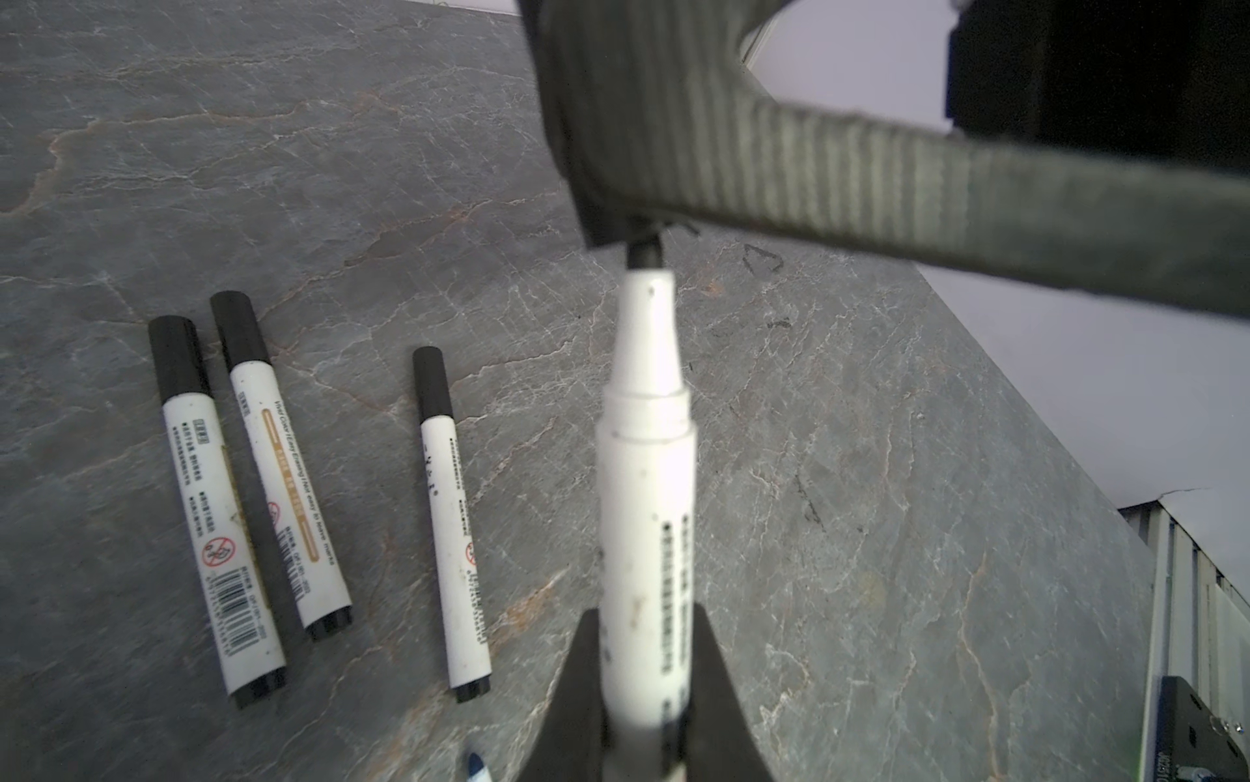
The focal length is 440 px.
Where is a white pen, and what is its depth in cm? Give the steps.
Position in the image: (644, 433)
Opposite edges: (600, 509), (693, 509)
Apparent span = 693 - 600 = 93 px
Real span ≈ 1.2 cm
Distance from the camera = focal length × real span / apparent span = 440 × 1.2 / 93 = 5.7 cm
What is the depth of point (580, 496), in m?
0.217
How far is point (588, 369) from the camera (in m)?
0.253
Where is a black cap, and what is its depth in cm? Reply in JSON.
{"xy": [232, 305], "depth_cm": 18.1}
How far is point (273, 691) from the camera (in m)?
0.141
